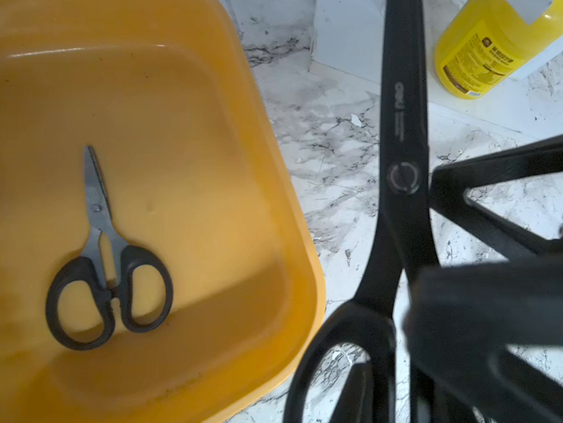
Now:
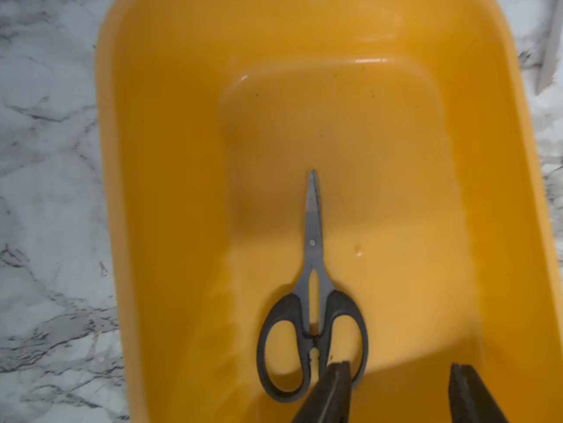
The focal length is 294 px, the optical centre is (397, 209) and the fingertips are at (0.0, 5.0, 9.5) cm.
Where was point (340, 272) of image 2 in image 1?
[133, 230]
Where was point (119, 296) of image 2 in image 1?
out of view
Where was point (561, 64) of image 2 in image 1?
[317, 46]
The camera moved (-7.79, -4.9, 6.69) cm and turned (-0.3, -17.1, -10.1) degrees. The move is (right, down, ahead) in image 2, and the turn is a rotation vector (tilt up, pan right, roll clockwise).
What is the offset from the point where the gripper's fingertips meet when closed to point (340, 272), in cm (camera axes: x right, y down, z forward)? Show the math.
Same point in image 1: (133, 230)
Lens distortion: small
Without the rotation = (133, 230) rotated by (0.3, 17.1, 10.1) degrees = (261, 193)
Disparity in x = 261 − 340 = -79 px
Pixels from centre = 261 − 397 = -136 px
Depth = (focal length × move right − pixels from centre × move ahead) / disparity = (294 × (-7.79) − (-136) × 6.69) / (-79) = (-2290.26 − (-909.84)) / (-79) = -1380.42 / (-79) = 17.5 cm
Right of the camera ≈ -3.4 cm
Down from the camera ≈ 3.5 cm
From the fingertips = (right, down, depth) − fingertips = (-3.4, 3.5, 17.5) − (0.0, 5.0, 9.5) = (-3.4, -1.5, 8.0) cm
If I closed now, would that point be between the fingertips? no
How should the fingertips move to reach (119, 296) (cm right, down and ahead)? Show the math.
Same point in image 1: out of view, so can't triangulate
Depth by eye ≈ 10.2 cm
Right of the camera ≈ -9.7 cm
Down from the camera ≈ 2.8 cm
From the fingertips = (right, down, depth) − fingertips = (-9.7, 2.8, 10.2) − (0.0, 5.0, 9.5) = (-9.7, -2.2, 0.7) cm
If I closed now, would that point be between the fingertips? no
